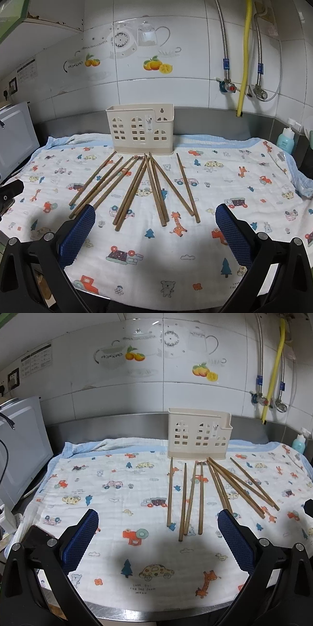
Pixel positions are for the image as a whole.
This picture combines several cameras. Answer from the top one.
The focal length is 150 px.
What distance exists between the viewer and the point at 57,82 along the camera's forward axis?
0.473 metres

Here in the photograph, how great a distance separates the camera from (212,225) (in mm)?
233

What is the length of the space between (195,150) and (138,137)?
0.186 meters

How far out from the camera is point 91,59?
0.434 metres

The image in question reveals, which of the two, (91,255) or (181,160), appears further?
(181,160)

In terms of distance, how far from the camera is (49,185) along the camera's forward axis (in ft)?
1.099

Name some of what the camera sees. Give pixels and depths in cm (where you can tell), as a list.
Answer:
- yellow hose (244, 58): 35.5 cm
- blue bottle (285, 141)
- holder (141, 129): 41.2 cm

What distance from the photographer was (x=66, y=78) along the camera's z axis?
0.468 metres

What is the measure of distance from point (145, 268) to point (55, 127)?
662mm

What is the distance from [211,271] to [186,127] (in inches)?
18.20

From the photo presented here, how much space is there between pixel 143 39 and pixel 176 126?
348 millimetres

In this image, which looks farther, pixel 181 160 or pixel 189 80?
pixel 189 80

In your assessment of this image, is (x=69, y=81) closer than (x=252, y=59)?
No

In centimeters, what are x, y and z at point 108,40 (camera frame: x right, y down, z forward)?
(-16.9, -42.5, 39.4)

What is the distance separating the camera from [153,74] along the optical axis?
465 millimetres

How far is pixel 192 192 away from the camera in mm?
309

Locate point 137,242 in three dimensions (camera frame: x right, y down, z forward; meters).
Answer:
(-0.032, 0.141, 0.213)

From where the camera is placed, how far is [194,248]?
0.647 ft
